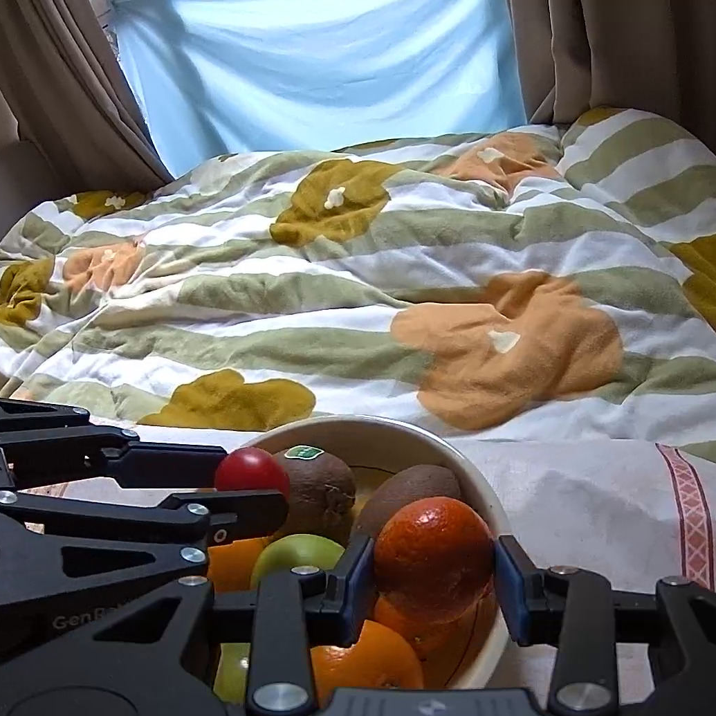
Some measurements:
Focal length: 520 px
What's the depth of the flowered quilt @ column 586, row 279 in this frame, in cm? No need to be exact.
63 cm.
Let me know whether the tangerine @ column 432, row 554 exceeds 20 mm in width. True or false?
True.
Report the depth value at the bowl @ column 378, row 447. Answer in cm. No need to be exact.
29 cm.
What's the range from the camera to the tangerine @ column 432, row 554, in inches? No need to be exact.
5 in.
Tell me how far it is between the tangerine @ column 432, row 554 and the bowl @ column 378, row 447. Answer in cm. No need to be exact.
16 cm.
